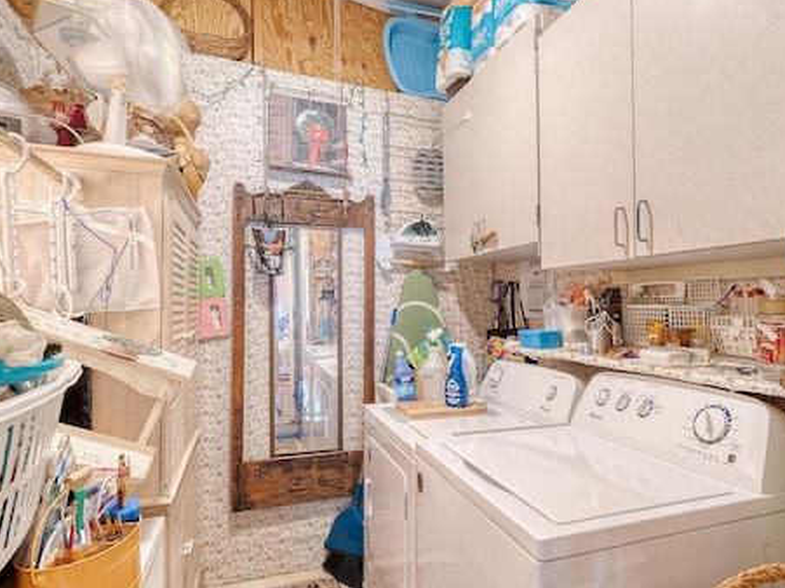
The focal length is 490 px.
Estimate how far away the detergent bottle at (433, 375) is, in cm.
202.1
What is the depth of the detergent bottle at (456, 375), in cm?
197.2
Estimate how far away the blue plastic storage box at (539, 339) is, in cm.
201.6
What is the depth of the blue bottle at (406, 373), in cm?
209.6
